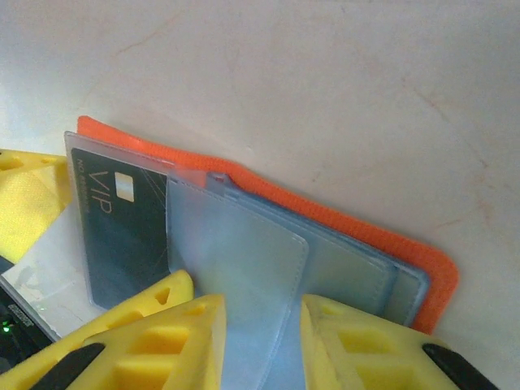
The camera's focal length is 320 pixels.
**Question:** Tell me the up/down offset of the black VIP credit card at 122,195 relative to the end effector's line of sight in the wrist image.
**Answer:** Relative to where the jaws point in the wrist view, the black VIP credit card at 122,195 is 1.6 centimetres up.

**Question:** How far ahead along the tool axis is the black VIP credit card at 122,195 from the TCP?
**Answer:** Counting only the direction the gripper points, the black VIP credit card at 122,195 is ahead of the jaw tips by 4.2 centimetres.

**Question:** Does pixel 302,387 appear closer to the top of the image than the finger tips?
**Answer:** No.

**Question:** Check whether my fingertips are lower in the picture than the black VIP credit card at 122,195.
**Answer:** Yes.

